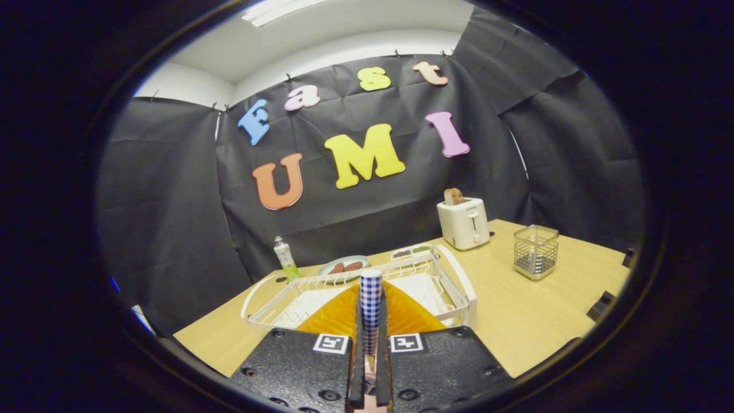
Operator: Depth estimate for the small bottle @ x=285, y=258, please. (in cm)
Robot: 59.5 cm
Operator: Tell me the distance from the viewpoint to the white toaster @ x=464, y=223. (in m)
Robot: 0.522 m
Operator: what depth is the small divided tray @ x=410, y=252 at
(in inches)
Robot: 27.3 in
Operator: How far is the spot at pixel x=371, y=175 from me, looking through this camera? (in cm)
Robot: 88.3 cm
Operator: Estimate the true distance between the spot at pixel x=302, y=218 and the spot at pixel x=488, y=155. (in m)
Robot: 1.069 m
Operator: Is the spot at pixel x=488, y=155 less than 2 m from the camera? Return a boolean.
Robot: True
